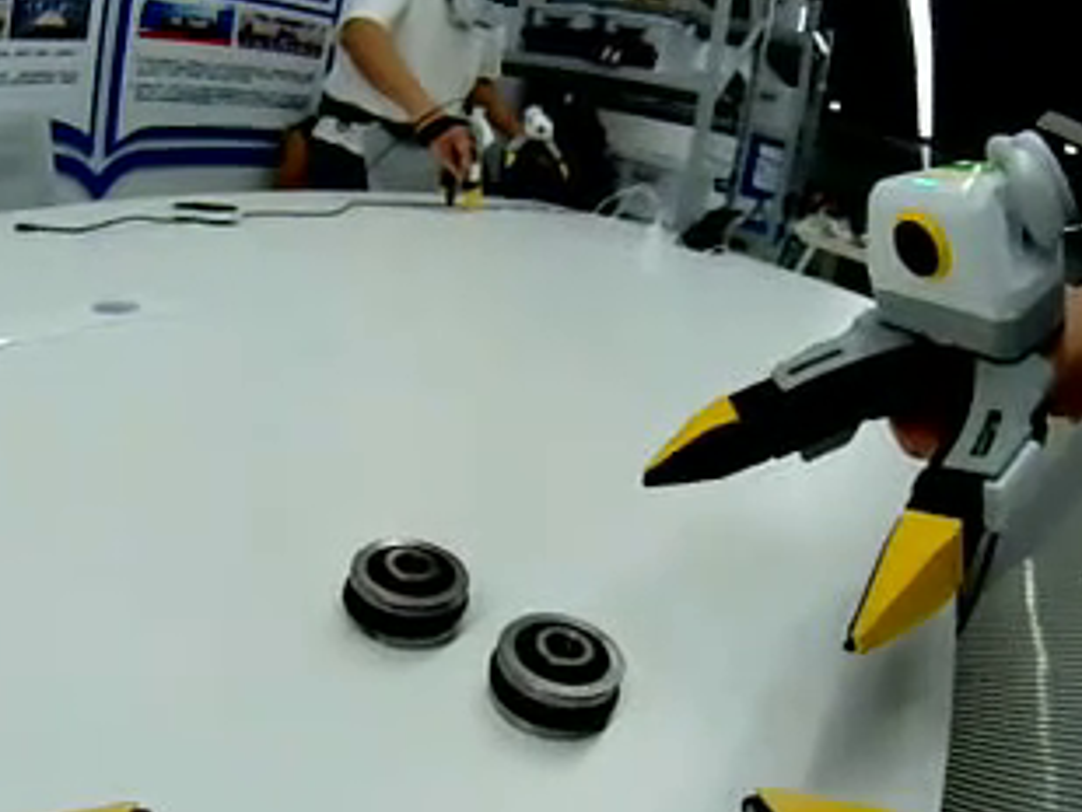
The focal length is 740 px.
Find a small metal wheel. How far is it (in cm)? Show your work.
Position in the image: (400, 593)
Edges: (344, 593), (467, 593)
Span in pixels = 467 - 344 = 123 px
Actual span: about 4.2 cm
Depth = focal length * actual span / span in pixels = 740 * 4.2 / 123 = 25.3 cm
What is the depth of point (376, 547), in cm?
26.6
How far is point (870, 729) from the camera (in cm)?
23.3
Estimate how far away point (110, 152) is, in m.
2.094
